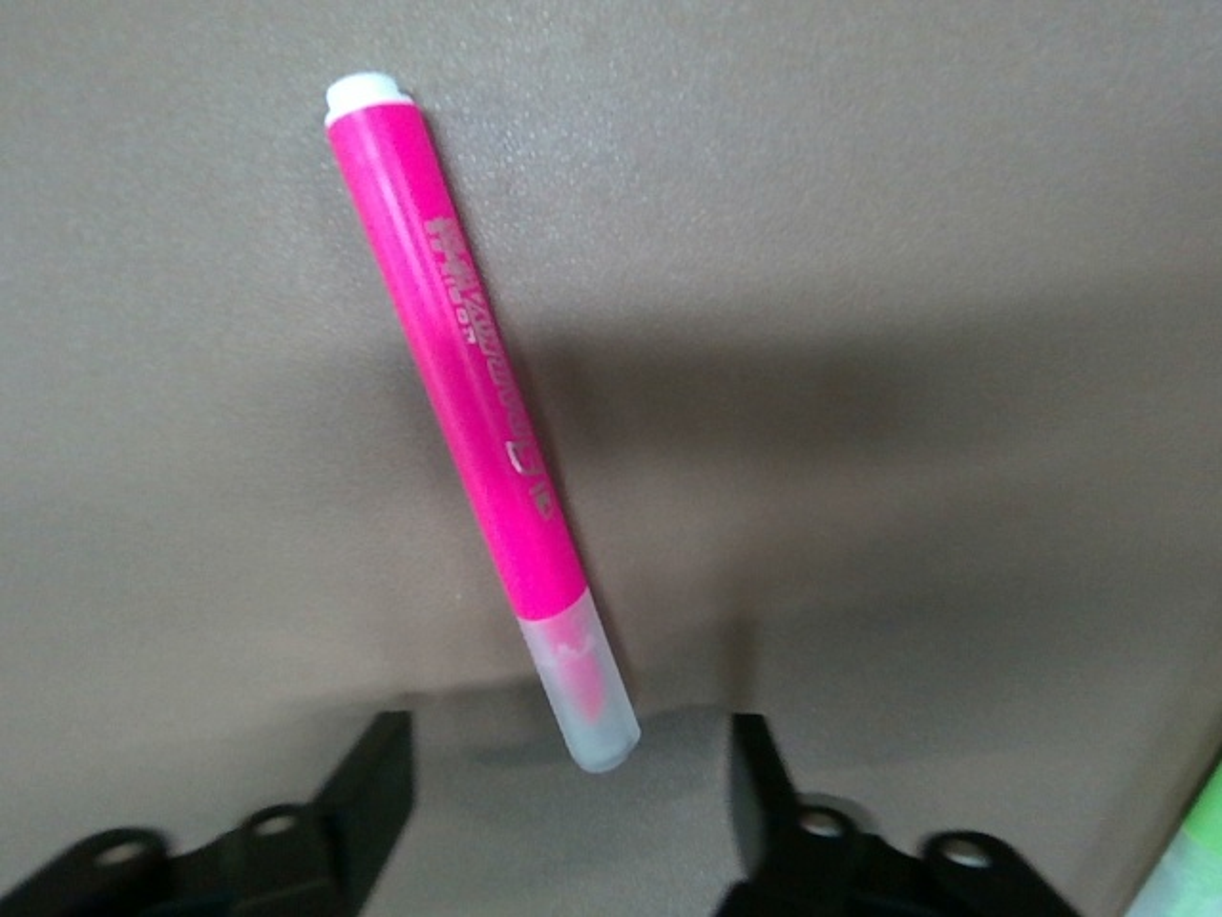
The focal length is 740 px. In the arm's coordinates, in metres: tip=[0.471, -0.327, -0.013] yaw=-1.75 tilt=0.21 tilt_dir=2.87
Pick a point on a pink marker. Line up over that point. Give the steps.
Pink marker: at (375, 125)
Going straight down, the gripper lands at: (570, 746)
Offset right in the picture ≈ -0.027 m
Offset up in the picture ≈ 0.126 m
Picture right, in the arm's axes = (cos(yaw), sin(yaw)) = (cos(-1.75), sin(-1.75)) = (-0.178, -0.984)
Picture up, in the arm's axes = (-sin(yaw), cos(yaw)) = (0.984, -0.178)
Move = offset right · picture right + offset up · picture up = -0.027 · (-0.178, -0.984) + 0.126 · (0.984, -0.178) = (0.129, 0.004) m
Target = tip + move = (0.471, -0.327) + (0.129, 0.004) = (0.600, -0.323) m
Length of the move = √(0.129² + 0.004²) = 0.129 m
Already lined up (within 0.02 m)? 0.129 ≥ 0.02, so no
